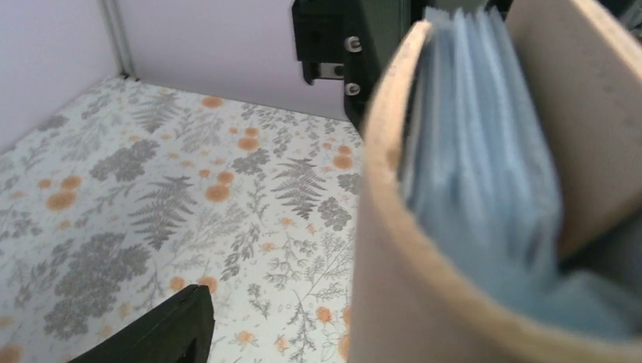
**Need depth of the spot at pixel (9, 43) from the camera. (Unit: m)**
0.562

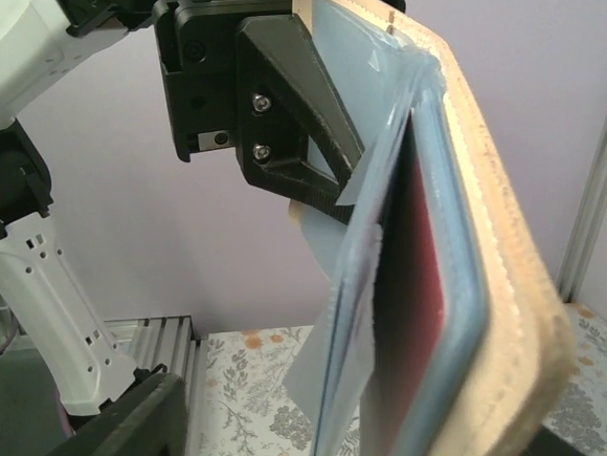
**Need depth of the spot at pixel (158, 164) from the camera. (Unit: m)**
0.676

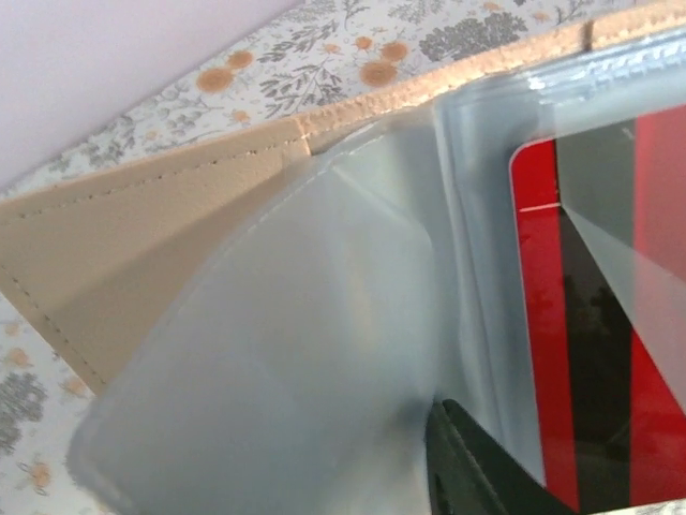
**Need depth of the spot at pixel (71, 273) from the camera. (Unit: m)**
0.084

